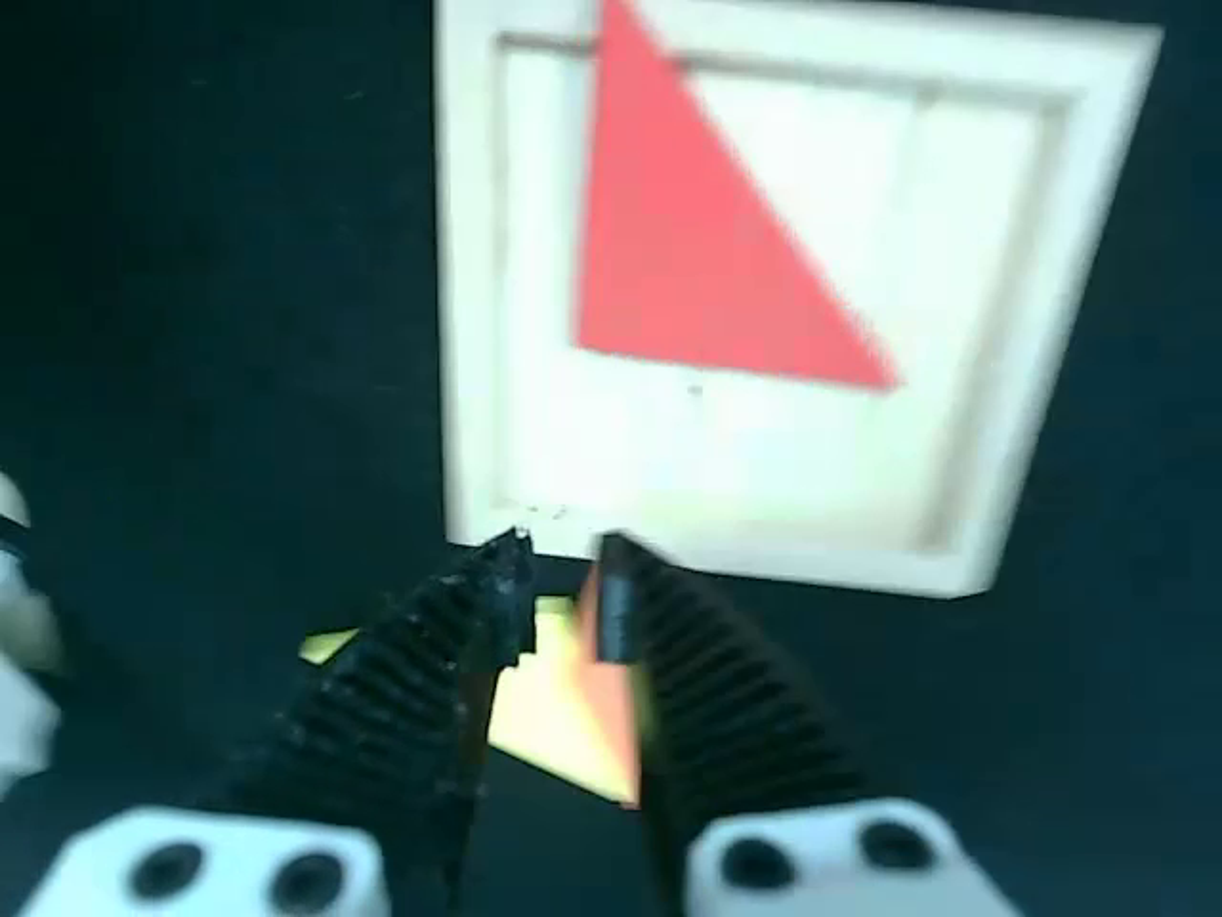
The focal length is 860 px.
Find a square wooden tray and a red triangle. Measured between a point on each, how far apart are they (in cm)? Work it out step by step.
Square wooden tray: at (478, 287), depth: about 18.3 cm
Red triangle: at (697, 268), depth: about 17.6 cm
Offset across the image: about 4.6 cm
Depth offset = 18.3 - 17.6 = 0.7 cm
Distance = sqrt(offset across the image^2 + depth offset^2) = sqrt(4.6^2 + 0.7^2) = 4.7 cm
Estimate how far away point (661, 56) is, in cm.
15.7
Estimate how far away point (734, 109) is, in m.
0.165
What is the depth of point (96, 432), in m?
0.201
